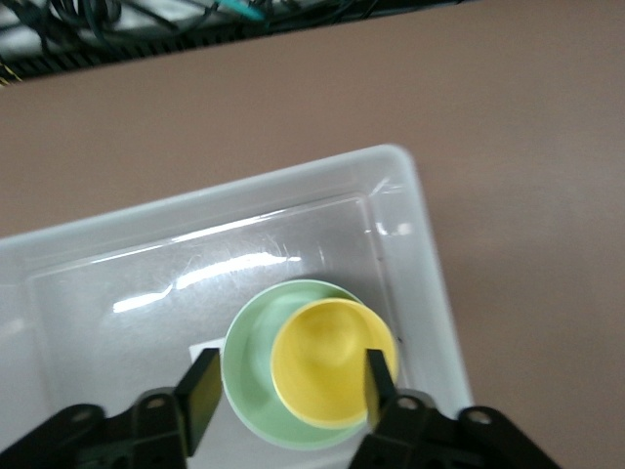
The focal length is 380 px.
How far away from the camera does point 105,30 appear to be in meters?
0.325

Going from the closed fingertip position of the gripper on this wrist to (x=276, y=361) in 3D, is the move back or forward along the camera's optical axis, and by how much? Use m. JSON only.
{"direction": "forward", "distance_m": 0.072}

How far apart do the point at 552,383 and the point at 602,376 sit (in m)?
0.043

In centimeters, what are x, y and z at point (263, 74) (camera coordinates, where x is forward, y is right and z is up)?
(32.7, -4.5, 14.2)

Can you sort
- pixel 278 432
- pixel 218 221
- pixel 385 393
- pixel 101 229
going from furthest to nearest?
pixel 218 221
pixel 278 432
pixel 101 229
pixel 385 393

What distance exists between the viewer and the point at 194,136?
1.063 ft

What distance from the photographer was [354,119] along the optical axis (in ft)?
1.069

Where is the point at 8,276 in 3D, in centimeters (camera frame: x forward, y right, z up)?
(30.0, -24.6, -3.0)

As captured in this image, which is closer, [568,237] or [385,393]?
[385,393]

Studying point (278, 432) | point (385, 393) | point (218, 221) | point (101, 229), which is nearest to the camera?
point (385, 393)

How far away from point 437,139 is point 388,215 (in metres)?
0.089

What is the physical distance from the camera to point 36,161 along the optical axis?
32.1cm

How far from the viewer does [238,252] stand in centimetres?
32.0

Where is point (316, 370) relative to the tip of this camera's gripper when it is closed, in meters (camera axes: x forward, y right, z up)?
(0.100, 0.011, -0.030)

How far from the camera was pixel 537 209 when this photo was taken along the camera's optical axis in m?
0.324

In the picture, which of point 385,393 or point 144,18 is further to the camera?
point 144,18

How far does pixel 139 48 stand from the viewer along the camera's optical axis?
34.0cm

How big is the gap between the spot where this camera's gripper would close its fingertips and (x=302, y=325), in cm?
10.1

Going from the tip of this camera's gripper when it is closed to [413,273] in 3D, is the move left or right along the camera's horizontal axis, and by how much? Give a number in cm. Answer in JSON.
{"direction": "right", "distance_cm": 7.5}

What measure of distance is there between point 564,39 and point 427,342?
0.293 metres

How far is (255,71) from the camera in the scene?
0.327m

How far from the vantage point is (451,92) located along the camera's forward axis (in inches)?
12.89

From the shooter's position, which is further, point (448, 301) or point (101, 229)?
point (448, 301)

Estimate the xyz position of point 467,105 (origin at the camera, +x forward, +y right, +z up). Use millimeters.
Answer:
(327, 132, 116)

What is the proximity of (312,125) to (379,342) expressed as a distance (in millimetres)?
188

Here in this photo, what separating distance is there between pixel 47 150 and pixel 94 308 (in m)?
0.141

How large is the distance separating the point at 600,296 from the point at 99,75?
18.60 inches
